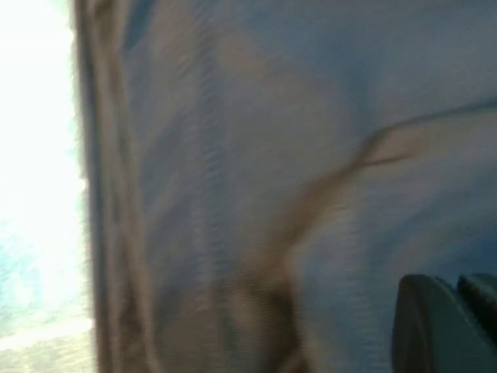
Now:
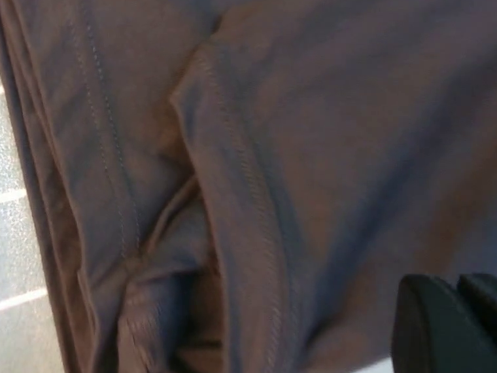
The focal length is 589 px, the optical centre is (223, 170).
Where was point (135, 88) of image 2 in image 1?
[256, 204]
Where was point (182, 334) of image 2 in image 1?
out of view
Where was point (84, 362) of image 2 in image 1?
out of view
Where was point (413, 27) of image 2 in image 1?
out of view
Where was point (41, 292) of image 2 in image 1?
out of view
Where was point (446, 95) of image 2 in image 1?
out of view
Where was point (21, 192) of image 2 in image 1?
[86, 320]
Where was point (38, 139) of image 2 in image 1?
[119, 257]
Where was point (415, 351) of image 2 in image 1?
on the gripper
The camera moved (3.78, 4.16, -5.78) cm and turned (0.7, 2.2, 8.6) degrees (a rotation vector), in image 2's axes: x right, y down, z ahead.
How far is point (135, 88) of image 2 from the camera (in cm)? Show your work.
Same point in image 1: (256, 204)
Lens distortion: small
With the camera's turn undone = (256, 204) rotated by (-0.7, -2.2, -8.6) degrees = (239, 208)
Disparity in y = 208 − 88 = 120 px
Pixels from centre = 208 − 170 = 38 px
Depth = (focal length × move down − pixels from centre × move ahead) / disparity = (589 × 4.16 − 38 × (-5.78)) / 120 = (2450.24 − (-219.64)) / 120 = 2669.88 / 120 = 22.2 cm
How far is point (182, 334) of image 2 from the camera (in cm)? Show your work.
Same point in image 1: out of view, so can't triangulate
Depth by eye ≈ 21.5 cm
